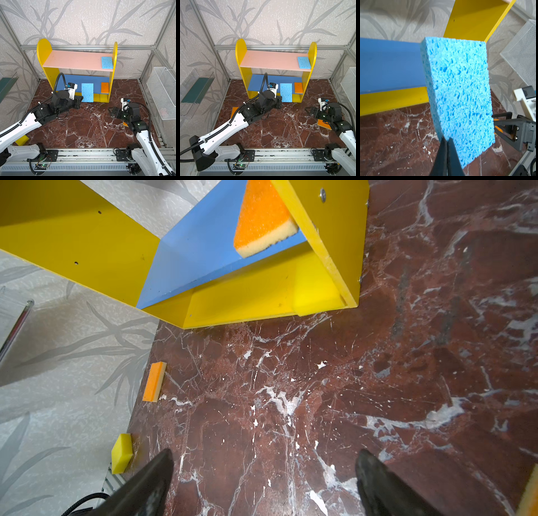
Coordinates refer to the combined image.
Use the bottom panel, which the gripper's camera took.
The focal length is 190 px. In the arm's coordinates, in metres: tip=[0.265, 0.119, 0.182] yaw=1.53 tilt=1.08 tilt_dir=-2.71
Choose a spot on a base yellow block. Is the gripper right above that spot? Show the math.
Base yellow block: pixel (317, 299)
Where the gripper would land: (358, 448)
Error right in the picture ≈ -0.006 m
Error up in the picture ≈ 0.176 m
Picture right, in the arm's axes = (cos(yaw), sin(yaw)) = (cos(1.53), sin(1.53)) = (0.041, 0.999)
Picture up, in the arm's axes = (-sin(yaw), cos(yaw)) = (-0.999, 0.041)
Move = error right × picture right + error up × picture up = -0.006 × (0.041, 0.999) + 0.176 × (-0.999, 0.041) = (-0.176, 0.001) m
Target = tip + move = (0.265, 0.119) + (-0.176, 0.001) = (0.089, 0.120) m
Length of the move = √((-0.176)² + 0.001²) = 0.176 m
Lined up (within 0.02 m)? 0.176 ≥ 0.02, so no
